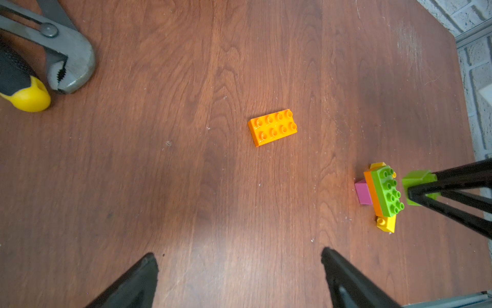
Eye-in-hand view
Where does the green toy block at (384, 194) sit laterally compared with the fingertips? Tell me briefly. Should be 8.3 in right.
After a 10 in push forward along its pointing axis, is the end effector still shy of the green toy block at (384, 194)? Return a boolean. false
